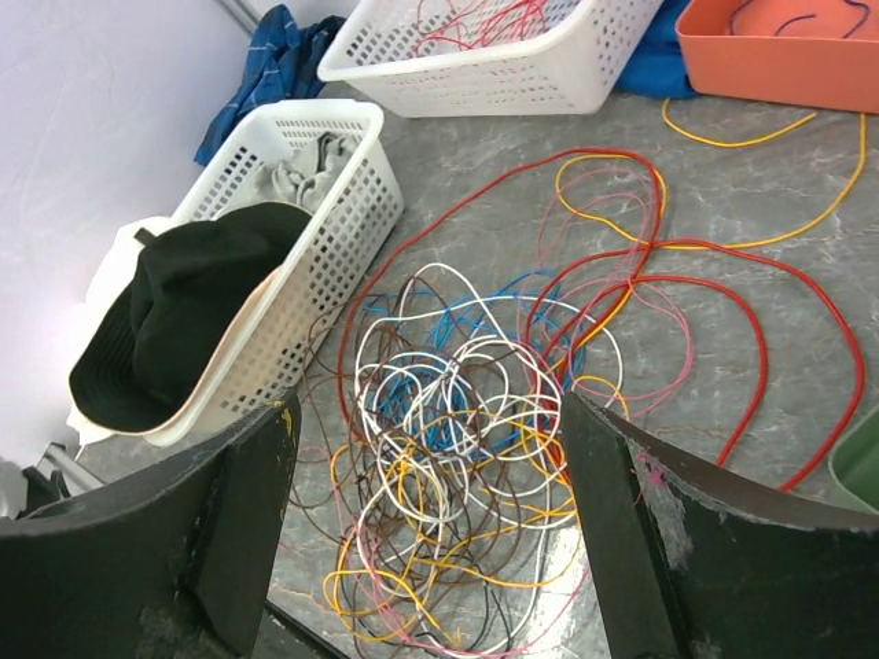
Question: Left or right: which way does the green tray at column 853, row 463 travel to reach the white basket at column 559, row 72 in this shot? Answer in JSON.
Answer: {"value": "left"}

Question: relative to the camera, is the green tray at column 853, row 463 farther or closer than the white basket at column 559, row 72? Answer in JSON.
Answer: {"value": "closer"}

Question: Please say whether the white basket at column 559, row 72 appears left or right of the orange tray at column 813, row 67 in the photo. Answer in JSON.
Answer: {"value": "left"}

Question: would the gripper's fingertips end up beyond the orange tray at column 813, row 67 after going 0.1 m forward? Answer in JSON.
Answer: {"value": false}

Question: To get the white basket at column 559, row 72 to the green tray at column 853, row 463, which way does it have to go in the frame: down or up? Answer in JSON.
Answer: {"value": "down"}

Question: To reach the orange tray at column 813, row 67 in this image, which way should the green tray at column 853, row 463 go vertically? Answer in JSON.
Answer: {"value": "up"}

